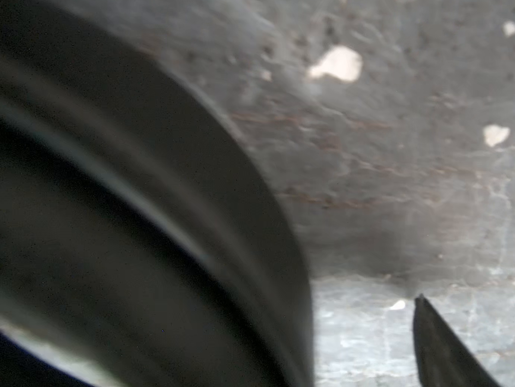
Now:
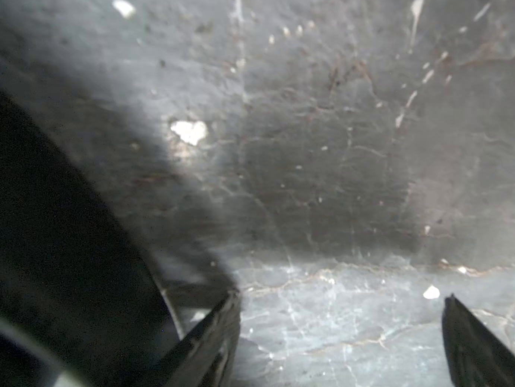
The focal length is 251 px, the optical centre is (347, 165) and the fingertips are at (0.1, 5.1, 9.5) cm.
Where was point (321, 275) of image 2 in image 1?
out of view
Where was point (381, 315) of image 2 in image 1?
out of view
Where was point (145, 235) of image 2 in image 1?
[406, 221]
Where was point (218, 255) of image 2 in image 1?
[449, 249]
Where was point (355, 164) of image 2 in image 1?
out of view
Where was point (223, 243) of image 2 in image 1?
[459, 238]
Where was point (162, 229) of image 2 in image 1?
[424, 217]
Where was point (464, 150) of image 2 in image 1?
out of view
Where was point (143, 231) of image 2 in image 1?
[407, 217]
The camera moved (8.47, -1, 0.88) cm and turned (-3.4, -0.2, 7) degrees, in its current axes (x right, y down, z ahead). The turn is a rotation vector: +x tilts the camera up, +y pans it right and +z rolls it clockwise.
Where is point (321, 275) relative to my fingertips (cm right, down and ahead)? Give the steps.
Same point in image 1: out of view, so can't triangulate
Depth ≈ 9.7 cm
Right of the camera ≈ -1.0 cm
Down from the camera ≈ 4.0 cm
From the fingertips = (right, down, depth) − fingertips = (-1.0, 4.0, 9.7) − (0.1, 5.1, 9.5) = (-1.1, -1.1, 0.2) cm
Between the fingers? maybe
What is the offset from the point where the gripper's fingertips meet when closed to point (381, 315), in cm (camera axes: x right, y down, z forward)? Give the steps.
Same point in image 1: out of view, so can't triangulate
Depth ≈ 11.4 cm
Right of the camera ≈ 1.5 cm
Down from the camera ≈ 6.4 cm
From the fingertips = (right, down, depth) − fingertips = (1.5, 6.4, 11.4) − (0.1, 5.1, 9.5) = (1.4, 1.3, 1.9) cm
Between the fingers? no
